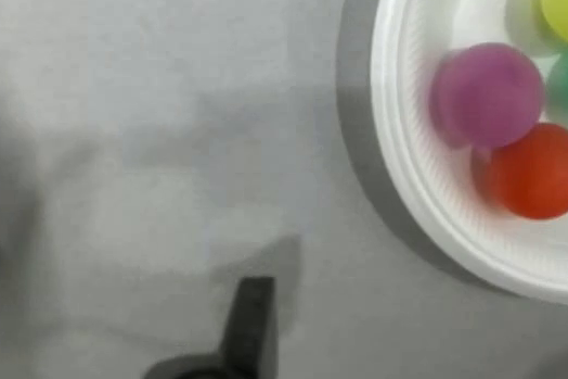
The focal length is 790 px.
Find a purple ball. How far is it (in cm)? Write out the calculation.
Position in the image: (487, 86)
Edges: (430, 96), (544, 96)
Span in pixels = 544 − 430 = 114 px
Actual span ≈ 4.3 cm
Distance = focal length × actual span ÷ span in pixels = 790 × 4.3 ÷ 114 = 29.8 cm
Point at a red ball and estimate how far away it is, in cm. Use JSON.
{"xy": [540, 167], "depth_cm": 30.4}
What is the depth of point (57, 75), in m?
0.29
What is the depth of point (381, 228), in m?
0.34
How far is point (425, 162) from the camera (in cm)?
31.5
